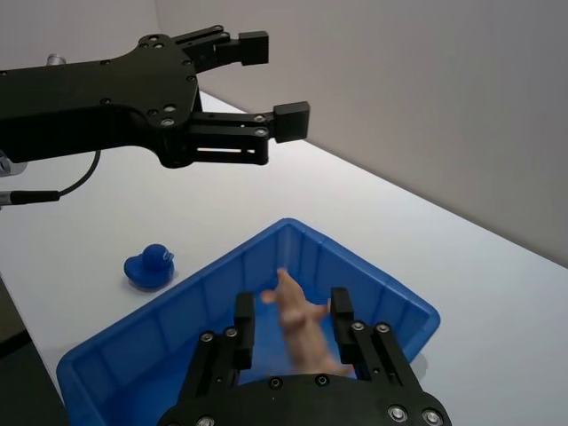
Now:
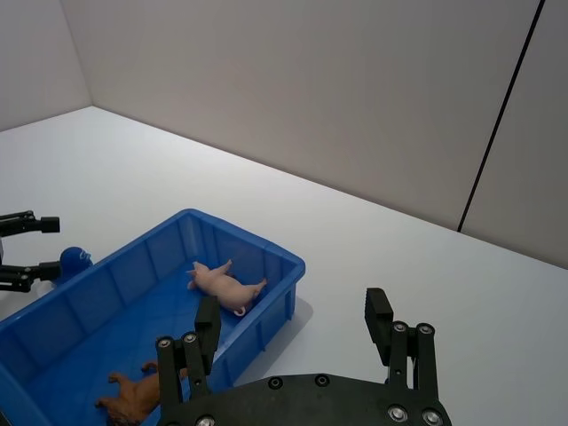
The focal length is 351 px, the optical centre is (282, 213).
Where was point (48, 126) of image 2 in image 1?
hidden
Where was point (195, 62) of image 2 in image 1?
[292, 39]
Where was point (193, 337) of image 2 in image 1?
on the gripper
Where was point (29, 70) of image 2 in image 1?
[110, 31]
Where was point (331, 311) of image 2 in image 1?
[449, 368]
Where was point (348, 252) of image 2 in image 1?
[461, 290]
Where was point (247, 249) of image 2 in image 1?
[359, 280]
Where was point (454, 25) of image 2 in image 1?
out of view
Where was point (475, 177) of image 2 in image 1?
out of view
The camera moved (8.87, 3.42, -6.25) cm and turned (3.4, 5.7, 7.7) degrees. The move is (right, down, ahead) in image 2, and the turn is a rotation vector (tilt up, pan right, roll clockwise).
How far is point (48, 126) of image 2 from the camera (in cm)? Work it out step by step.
In image 1: hidden, so can't triangulate
Depth ≈ 85.5 cm
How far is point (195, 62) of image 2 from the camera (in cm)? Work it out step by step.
In image 1: (292, 39)
Lens distortion: small
Without the rotation = (292, 39) rotated by (-3.4, -5.7, -7.7) degrees = (236, 66)
Disparity in x = 236 - 195 = 41 px
Pixels from centre = 236 - 282 = -46 px
Depth = (focal length · move right - pixels from centre · move ahead) / disparity = (351 · 8.87 - (-46) · (-6.25)) / 41 = (3113.37 - 287.5) / 41 = 2825.87 / 41 = 68.9 cm
